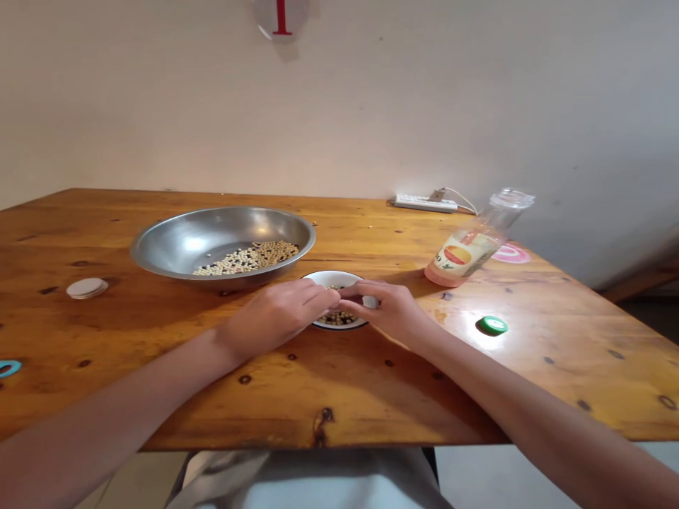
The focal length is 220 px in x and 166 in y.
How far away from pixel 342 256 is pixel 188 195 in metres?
0.52

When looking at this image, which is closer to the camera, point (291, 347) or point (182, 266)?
point (291, 347)

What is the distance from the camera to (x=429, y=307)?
0.34 metres

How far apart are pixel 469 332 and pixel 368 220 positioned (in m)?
0.37

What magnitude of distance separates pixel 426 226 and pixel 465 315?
324 mm

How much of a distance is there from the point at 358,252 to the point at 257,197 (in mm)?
403

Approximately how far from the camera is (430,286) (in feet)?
1.26

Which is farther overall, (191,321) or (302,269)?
(302,269)

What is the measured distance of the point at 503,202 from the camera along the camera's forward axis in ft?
0.95

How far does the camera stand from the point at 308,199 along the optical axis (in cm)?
66.2

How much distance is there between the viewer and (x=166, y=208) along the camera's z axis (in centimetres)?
50.8

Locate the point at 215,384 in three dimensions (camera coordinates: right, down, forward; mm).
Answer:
(-125, 173, 208)

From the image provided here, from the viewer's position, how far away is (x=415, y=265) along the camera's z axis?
427 mm

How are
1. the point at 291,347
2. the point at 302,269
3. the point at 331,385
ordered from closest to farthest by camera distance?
the point at 331,385 → the point at 291,347 → the point at 302,269

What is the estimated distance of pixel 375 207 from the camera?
2.174 feet

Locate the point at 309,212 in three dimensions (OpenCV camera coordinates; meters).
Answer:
(-0.081, -0.147, 0.580)

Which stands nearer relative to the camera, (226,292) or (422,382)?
(422,382)

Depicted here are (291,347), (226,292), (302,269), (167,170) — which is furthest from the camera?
(167,170)

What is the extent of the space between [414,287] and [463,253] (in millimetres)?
99

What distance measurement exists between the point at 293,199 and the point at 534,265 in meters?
0.60

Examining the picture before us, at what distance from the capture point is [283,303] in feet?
0.61

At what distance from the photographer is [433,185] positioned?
2.370 ft

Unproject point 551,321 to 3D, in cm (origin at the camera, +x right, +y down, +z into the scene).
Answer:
(29.6, 12.6, 35.0)
